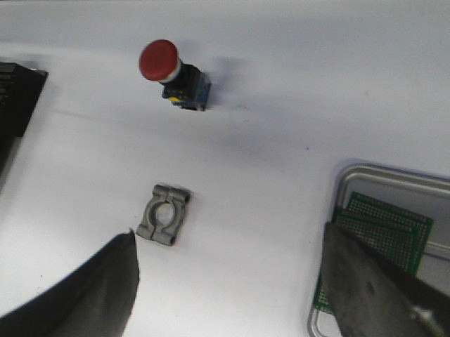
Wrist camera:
What's the range from the camera to the tray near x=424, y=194?
A: 126 millimeters B: 265 millimeters

B

What left-right shift would put the TCP in line with the tray?
A: left: 149 millimeters B: right: 149 millimeters

B

